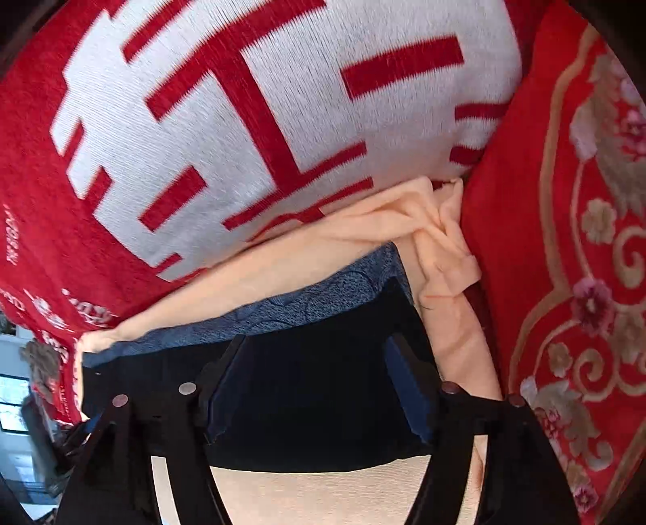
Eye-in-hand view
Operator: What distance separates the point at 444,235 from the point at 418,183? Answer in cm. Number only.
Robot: 5.2
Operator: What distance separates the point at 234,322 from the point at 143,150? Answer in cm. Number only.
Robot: 19.7
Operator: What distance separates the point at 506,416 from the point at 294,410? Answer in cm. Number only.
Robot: 18.7
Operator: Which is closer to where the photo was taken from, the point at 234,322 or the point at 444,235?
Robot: point at 444,235
